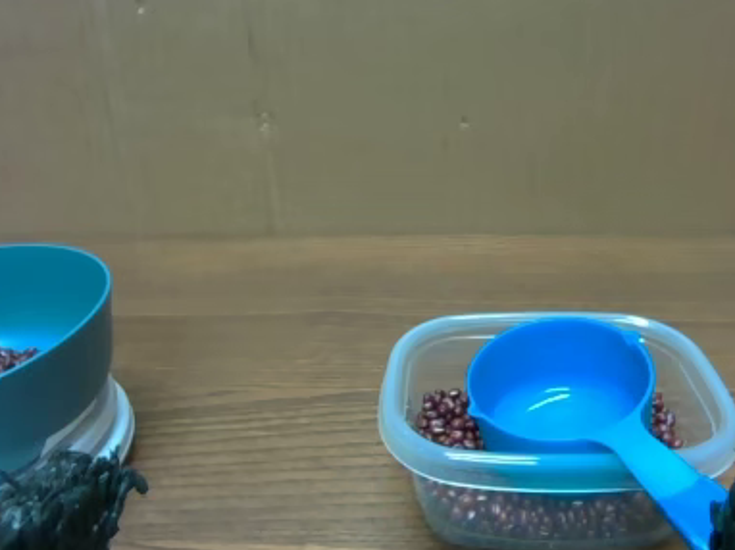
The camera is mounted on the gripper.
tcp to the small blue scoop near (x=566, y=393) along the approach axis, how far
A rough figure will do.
Roughly 20 cm ahead of the tips.

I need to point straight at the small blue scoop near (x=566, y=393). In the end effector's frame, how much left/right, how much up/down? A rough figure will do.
The gripper should go 7 cm right and 13 cm down.

